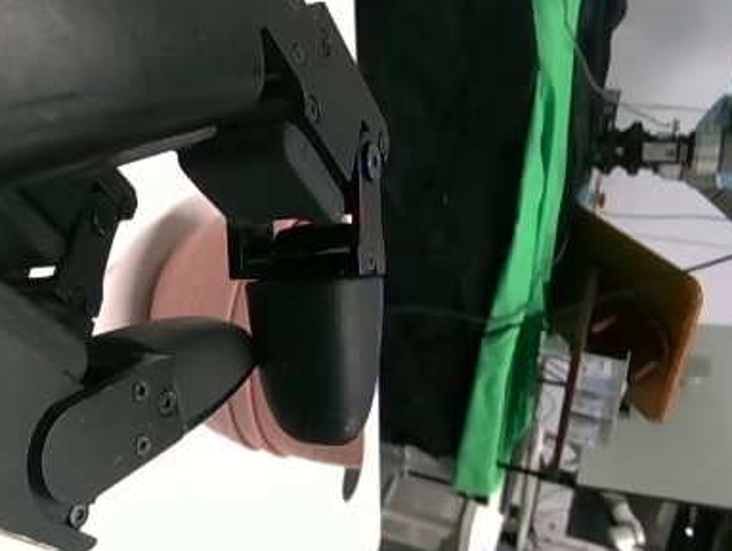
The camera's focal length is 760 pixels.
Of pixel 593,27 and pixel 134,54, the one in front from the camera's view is pixel 134,54.
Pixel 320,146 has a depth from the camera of 12 centimetres.
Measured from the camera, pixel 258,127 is 12 centimetres away.
